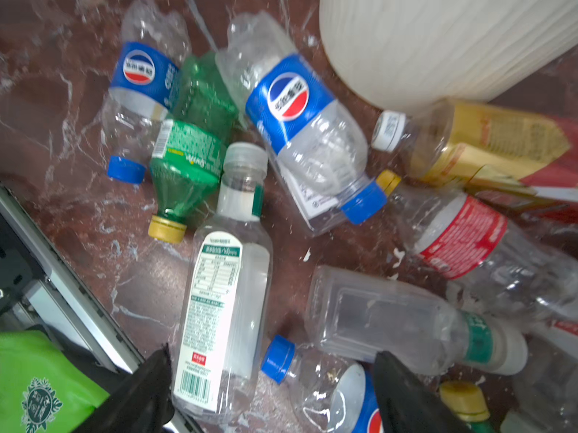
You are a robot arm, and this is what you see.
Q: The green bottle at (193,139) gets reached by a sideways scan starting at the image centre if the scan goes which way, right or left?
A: Left.
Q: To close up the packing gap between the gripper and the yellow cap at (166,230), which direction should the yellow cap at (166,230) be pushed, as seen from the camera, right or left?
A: Right.
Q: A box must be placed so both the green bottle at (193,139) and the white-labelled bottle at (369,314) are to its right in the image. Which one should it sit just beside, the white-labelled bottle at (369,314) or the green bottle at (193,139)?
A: The green bottle.
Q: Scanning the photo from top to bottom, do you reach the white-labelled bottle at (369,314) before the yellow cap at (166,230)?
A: No.
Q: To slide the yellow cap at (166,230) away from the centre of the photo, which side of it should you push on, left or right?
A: Right.
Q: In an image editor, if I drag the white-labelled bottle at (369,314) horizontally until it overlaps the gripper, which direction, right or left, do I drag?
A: Left.
